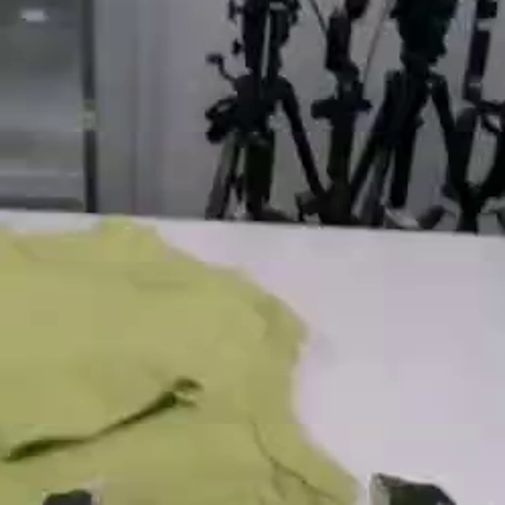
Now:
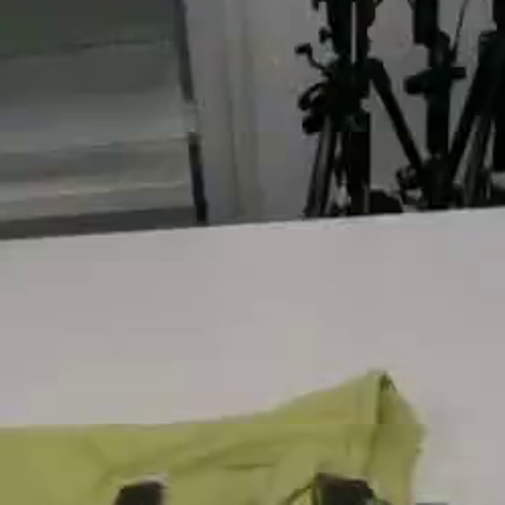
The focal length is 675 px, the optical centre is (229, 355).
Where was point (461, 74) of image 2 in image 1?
[366, 107]
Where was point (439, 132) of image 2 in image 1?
[340, 161]
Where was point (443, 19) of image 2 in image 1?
[354, 50]
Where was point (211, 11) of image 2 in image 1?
out of view
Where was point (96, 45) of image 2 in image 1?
out of view
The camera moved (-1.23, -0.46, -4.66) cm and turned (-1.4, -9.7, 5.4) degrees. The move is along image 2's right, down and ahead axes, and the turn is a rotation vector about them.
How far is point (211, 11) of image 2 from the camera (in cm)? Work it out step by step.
Same point in image 1: out of view, so can't triangulate
Estimated depth ≈ 97.4 cm
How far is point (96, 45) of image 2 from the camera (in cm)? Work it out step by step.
Same point in image 1: out of view, so can't triangulate
Estimated depth ≈ 136.1 cm
